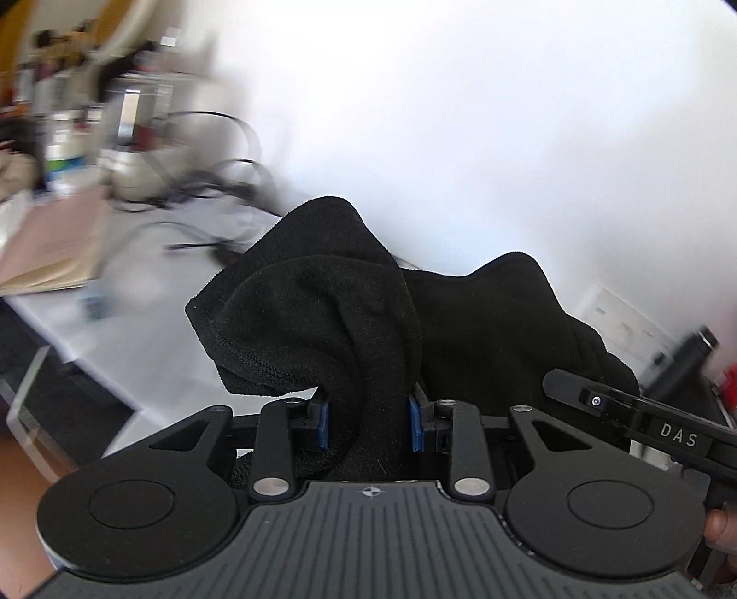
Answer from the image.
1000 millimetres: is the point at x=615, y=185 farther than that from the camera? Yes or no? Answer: no
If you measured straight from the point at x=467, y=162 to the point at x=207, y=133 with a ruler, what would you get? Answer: approx. 553 millimetres
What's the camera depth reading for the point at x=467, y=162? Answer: approx. 563 millimetres
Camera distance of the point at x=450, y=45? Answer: approx. 456 millimetres
